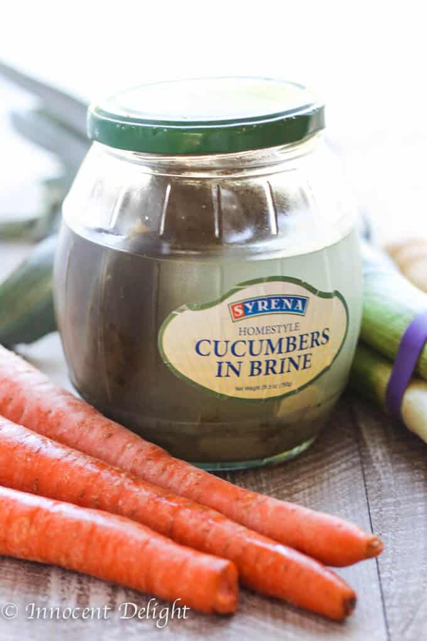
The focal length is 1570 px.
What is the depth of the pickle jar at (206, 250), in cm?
50.8
